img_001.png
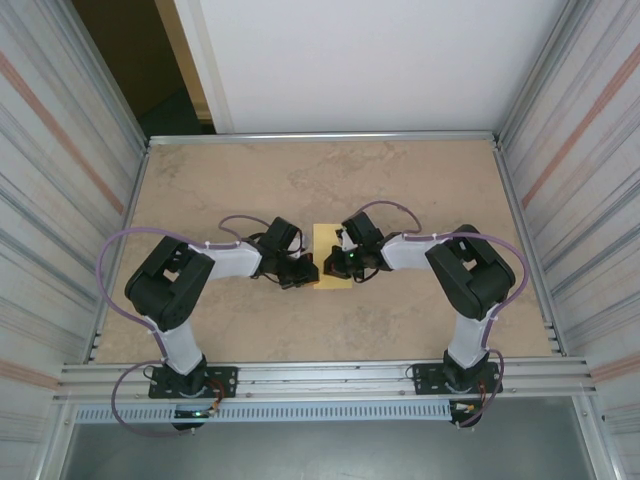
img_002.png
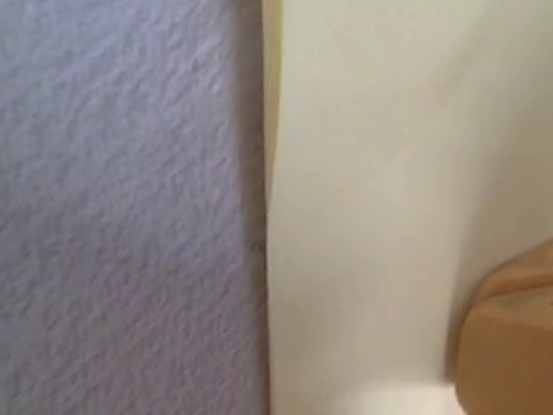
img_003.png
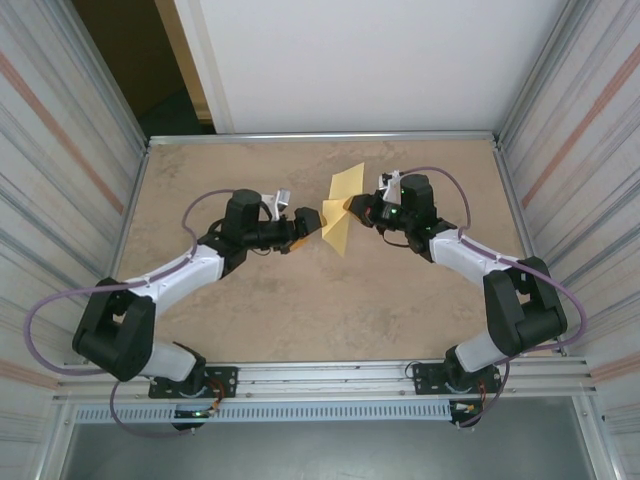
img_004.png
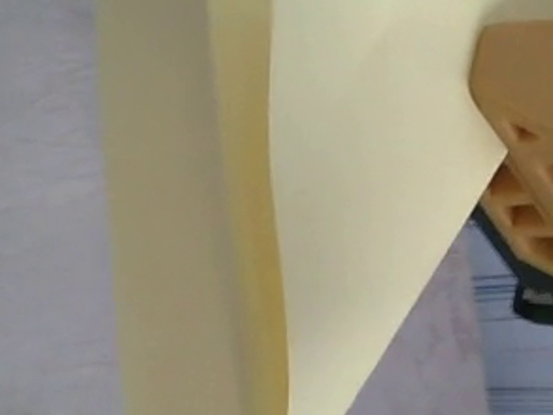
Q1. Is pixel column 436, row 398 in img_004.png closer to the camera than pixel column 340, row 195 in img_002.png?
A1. no

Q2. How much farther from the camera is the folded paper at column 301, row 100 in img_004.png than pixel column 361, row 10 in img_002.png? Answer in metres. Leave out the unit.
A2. 0.040

